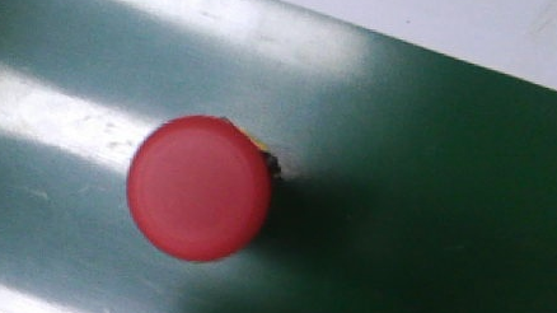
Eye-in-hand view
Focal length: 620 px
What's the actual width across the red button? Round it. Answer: about 3 centimeters
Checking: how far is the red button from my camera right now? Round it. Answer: about 13 centimeters
